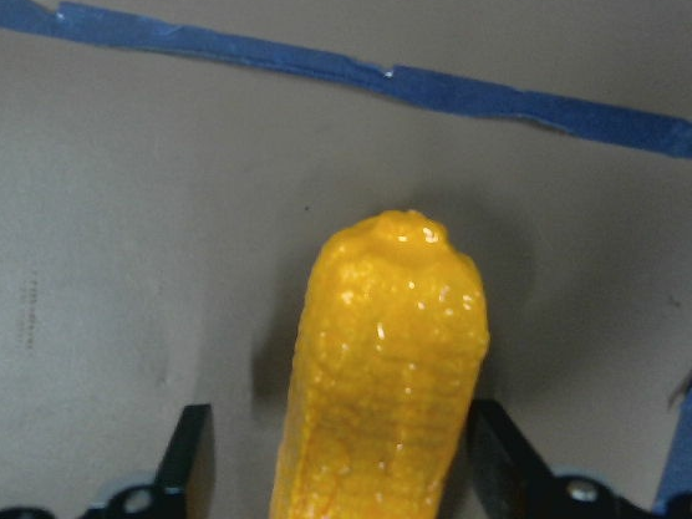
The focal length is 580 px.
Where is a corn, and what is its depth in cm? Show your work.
Position in the image: (391, 341)
Opposite edges: (294, 357), (473, 387)
Size in the image = √((473 - 294)² + (387 - 357)²) = 181 px
Physical size ≈ 4.1 cm
Distance = focal length × physical size / size in the image = 580 × 4.1 / 181 = 13.1 cm
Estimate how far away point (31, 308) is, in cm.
16.2
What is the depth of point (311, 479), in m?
0.130
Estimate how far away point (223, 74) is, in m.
0.152
